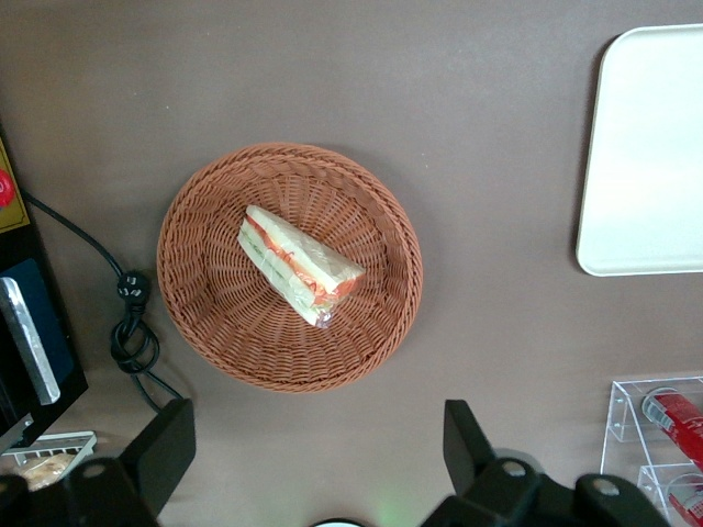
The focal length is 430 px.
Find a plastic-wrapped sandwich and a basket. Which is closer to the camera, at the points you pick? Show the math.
Plastic-wrapped sandwich: pixel (311, 275), depth ≈ 42.9 cm
Basket: pixel (225, 310), depth ≈ 53.2 cm
Comparison: 42.9 < 53.2
Closer to the camera: plastic-wrapped sandwich
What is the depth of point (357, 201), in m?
0.480
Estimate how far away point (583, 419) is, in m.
0.594
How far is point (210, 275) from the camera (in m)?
0.517
